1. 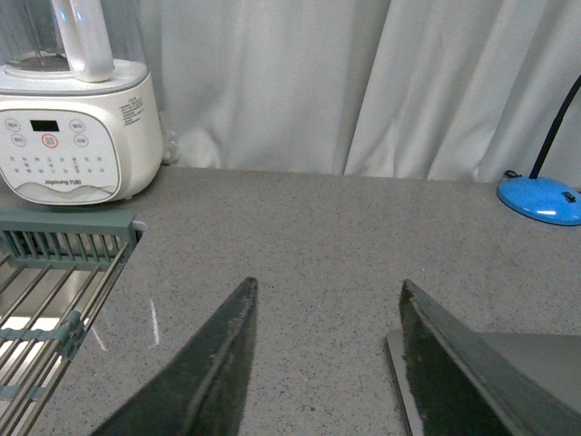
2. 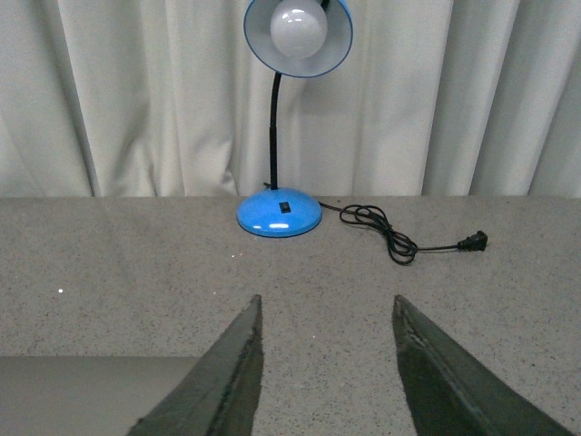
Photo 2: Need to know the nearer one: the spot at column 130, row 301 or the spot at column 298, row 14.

spot at column 298, row 14

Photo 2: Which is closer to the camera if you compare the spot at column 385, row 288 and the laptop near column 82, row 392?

laptop near column 82, row 392

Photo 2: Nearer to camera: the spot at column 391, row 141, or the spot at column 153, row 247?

spot at column 153, row 247

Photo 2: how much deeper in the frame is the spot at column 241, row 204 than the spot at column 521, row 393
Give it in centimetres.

28.0

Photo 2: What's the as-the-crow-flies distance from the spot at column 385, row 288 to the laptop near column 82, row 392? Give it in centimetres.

33.6

